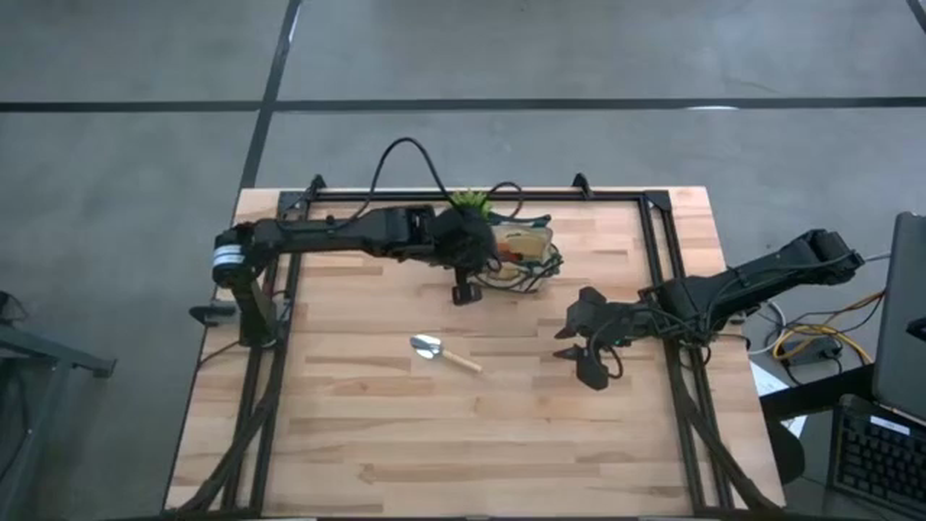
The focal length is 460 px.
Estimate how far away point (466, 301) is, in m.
0.81
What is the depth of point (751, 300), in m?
0.82
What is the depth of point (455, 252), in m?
0.78
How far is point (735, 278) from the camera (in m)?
0.70
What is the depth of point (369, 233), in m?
0.69
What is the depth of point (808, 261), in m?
0.68
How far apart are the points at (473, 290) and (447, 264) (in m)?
0.06
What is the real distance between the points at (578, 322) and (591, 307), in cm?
4.6
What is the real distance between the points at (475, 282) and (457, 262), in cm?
4.7
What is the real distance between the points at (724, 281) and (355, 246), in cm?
56.8
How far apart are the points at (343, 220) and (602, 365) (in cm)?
49.7
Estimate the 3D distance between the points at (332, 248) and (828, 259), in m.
0.77
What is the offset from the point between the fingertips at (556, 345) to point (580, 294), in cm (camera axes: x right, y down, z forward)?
4.3, -10.0, -2.0
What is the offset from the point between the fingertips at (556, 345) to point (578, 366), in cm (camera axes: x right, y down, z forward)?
1.5, 1.7, -10.9
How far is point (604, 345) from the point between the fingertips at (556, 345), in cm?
11.2
